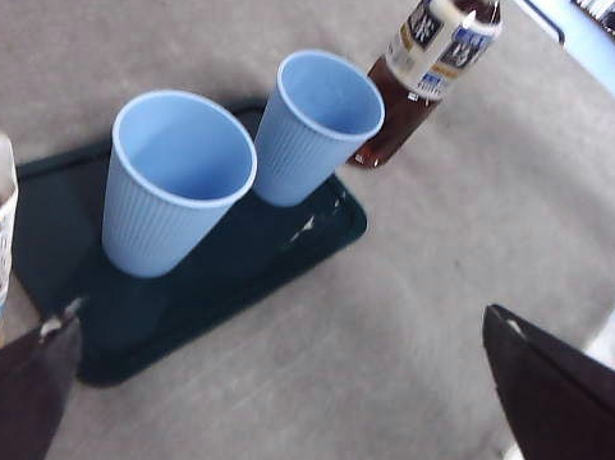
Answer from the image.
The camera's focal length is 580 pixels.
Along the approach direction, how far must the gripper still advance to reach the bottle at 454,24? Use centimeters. Moving straight along its axis, the tool tip reaches the level of the bottle at 454,24 after 32.5 centimeters.
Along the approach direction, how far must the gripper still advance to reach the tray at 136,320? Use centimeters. Moving straight along its axis, the tool tip reaches the level of the tray at 136,320 after 21.4 centimeters.
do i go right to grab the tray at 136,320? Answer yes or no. No.
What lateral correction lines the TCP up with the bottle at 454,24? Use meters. Lining my fingers up with the bottle at 454,24 takes a sideways move of 0.121 meters right.
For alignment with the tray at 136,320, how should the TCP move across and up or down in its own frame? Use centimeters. In the gripper's own frame, pointing the fingers straight at the tray at 136,320 calls for a shift of 9.5 centimeters left and 14.0 centimeters down.
